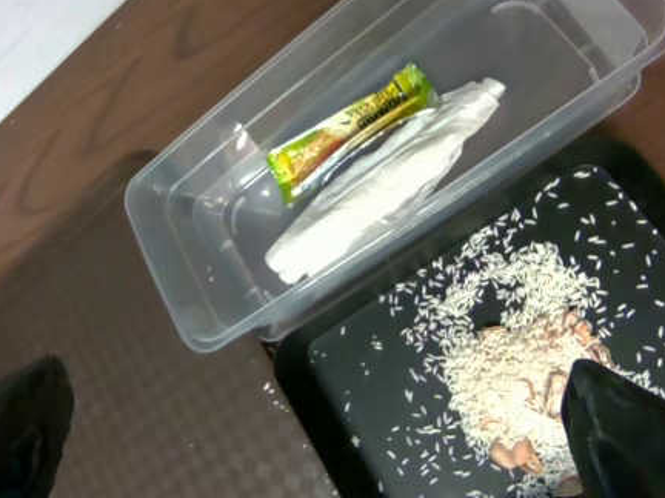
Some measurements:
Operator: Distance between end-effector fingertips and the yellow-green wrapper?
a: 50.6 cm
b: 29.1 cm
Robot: b
